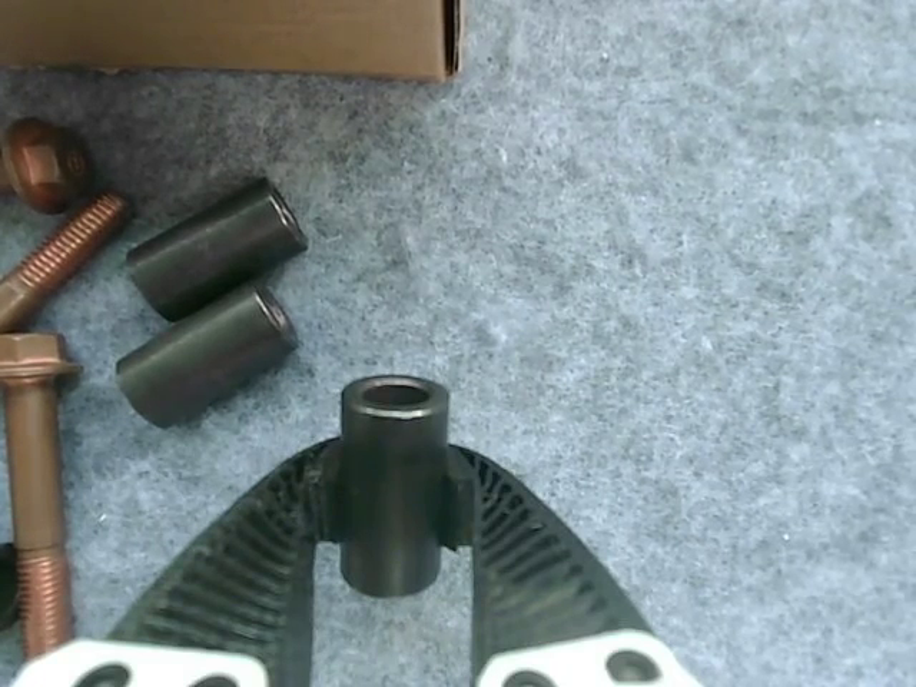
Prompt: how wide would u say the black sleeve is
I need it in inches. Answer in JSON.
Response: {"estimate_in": 0.7}

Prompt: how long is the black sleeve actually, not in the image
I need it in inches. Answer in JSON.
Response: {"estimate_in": 1.5}

